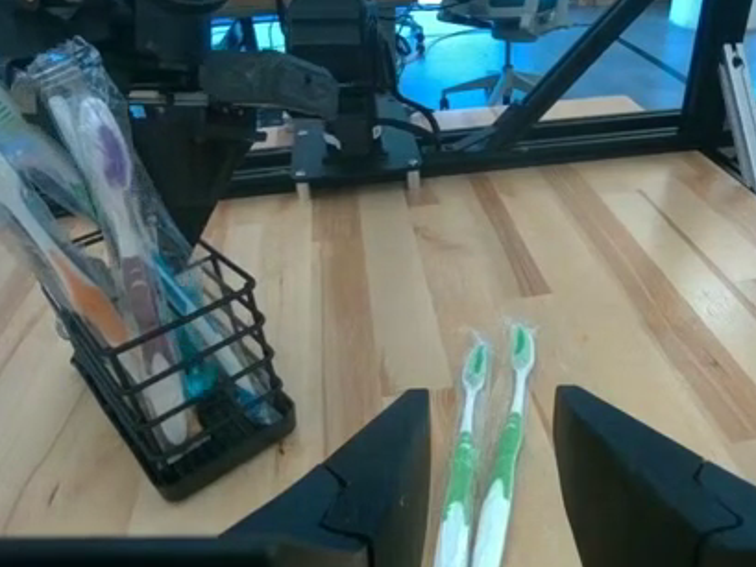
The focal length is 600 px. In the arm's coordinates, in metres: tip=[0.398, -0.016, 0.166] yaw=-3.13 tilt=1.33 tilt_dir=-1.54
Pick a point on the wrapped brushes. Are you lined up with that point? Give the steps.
Wrapped brushes: pixel (24, 146)
Where the gripper would land if lowered straight down: below the picture
Error right in the picture ≈ -0.168 m
Error up in the picture ≈ 0.136 m
Picture right, in the arm's axes = (cos(yaw), sin(yaw)) = (cos(-3.13), sin(-3.13)) = (-1.000, -0.012)
Picture up, in the arm's axes = (-sin(yaw), cos(yaw)) = (0.012, -1.000)
Move = error right × picture right + error up × picture up = -0.168 × (-1.000, -0.012) + 0.136 × (0.012, -1.000) = (0.170, -0.134) m
Target = tip + move = (0.398, -0.016) + (0.170, -0.134) = (0.568, -0.150) m
Distance to move = √(0.170² + (-0.134)²) = 0.216 m
Lined up (within 0.02 m)? 0.216 ≥ 0.02, so no
